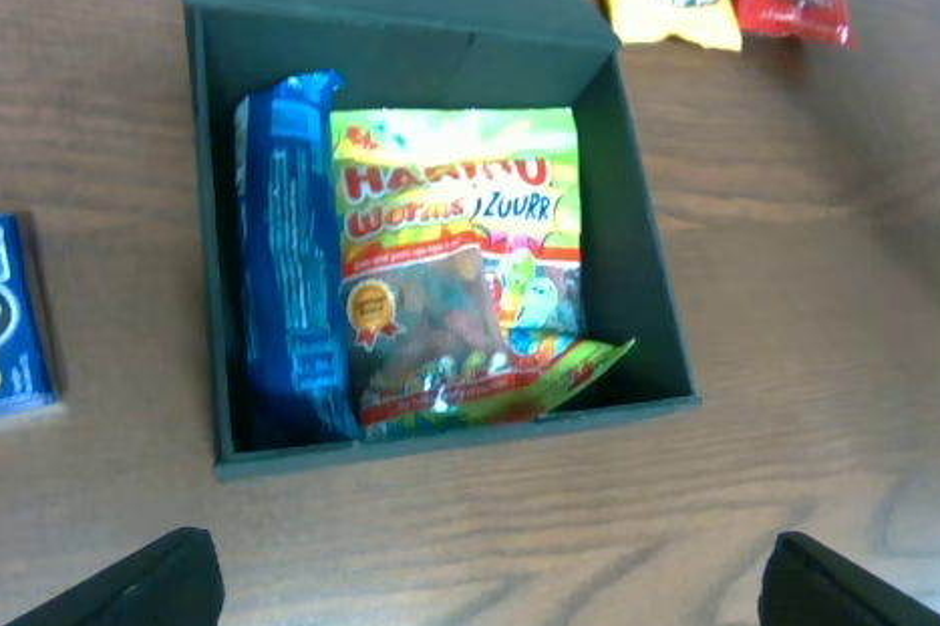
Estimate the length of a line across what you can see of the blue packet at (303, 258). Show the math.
Physical size ~ 4.1 cm
Edge pixels: (242, 262), (338, 257)
Apparent size = sqrt((338 - 242)**2 + (262 - 257)**2) = 96 px
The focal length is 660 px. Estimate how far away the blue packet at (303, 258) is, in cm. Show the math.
Distance = focal length * physical size / apparent size = 660 * 4.1 / 96 = 28.2 cm
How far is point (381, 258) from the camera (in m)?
0.314
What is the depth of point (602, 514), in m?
0.345
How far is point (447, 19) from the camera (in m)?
0.293
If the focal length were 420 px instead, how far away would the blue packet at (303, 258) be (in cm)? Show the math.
Distance = focal length * physical size / apparent size = 420 * 4.1 / 96 = 17.9 cm
